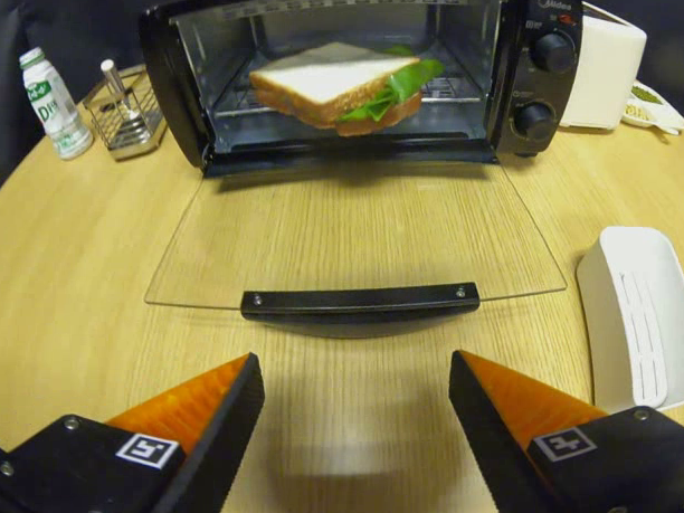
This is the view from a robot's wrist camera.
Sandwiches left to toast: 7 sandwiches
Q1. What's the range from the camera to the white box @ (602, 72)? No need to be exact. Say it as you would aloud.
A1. Twenty-seven centimetres.

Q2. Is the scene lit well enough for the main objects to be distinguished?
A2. Yes, the scene is lit well enough for the main objects to be clearly distinguished.

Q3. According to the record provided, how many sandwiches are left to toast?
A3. 7 sandwiches

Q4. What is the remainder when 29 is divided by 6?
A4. The remainder when 29 is divided by 6 is 5.

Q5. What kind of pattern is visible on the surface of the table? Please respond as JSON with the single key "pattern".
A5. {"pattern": "wood grain"}

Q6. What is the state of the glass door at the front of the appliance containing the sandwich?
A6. Fully open

